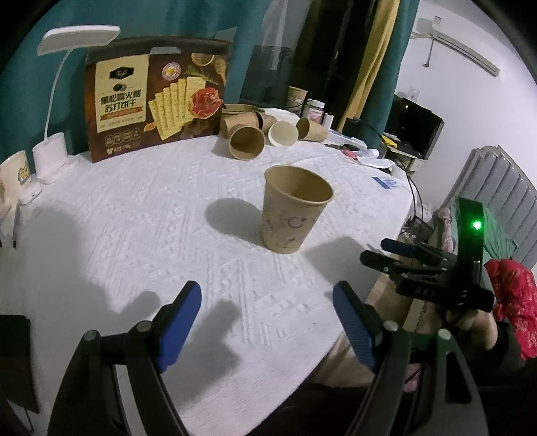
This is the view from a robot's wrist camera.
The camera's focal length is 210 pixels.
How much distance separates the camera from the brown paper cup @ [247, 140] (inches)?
16.3 inches

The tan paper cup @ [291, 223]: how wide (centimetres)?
6.1 centimetres

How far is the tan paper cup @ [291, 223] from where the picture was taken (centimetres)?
20.7 centimetres

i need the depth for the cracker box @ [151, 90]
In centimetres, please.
30.1 centimetres

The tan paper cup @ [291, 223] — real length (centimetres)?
10.1 centimetres

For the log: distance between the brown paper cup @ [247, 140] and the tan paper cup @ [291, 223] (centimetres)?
28.5 centimetres

